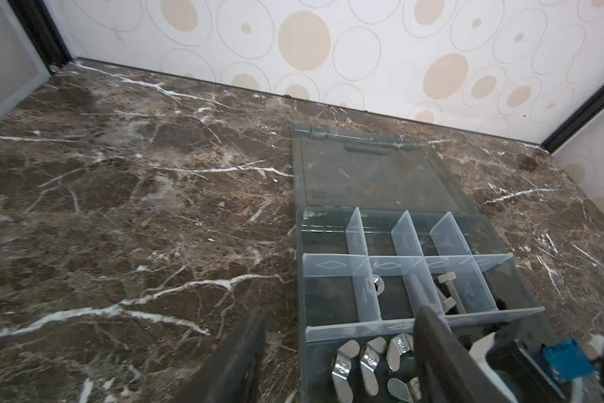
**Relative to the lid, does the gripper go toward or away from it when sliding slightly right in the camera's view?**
toward

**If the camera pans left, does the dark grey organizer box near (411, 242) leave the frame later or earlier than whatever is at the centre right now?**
earlier

